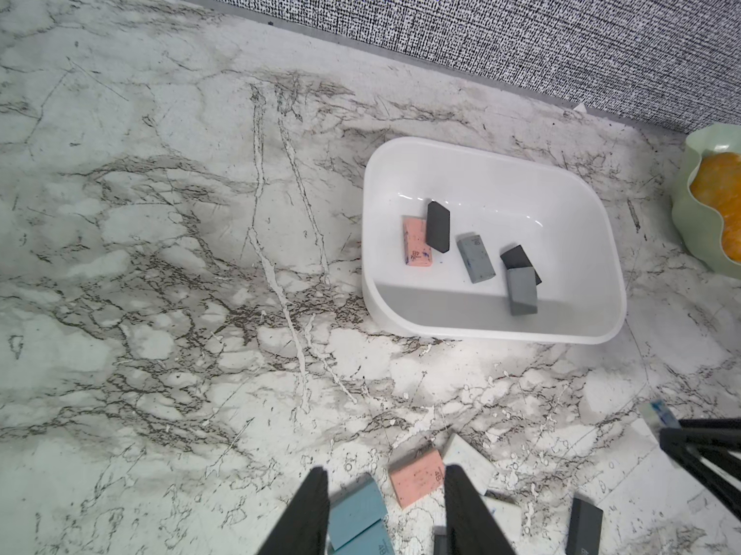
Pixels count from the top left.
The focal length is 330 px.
Which side of the dark eraser @ (436, 216), right or left from the camera's view, can a gripper come in from sideways with no risk of bumping the black eraser @ (582, 546)? Return JSON. -> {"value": "left"}
Which way must the camera pan, left or right, for the black eraser @ (582, 546) to leave the frame without ever passing the middle? Return JSON. -> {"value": "left"}
